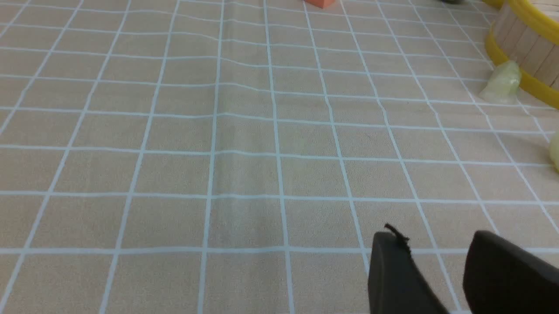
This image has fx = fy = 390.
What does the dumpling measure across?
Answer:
2.8 centimeters
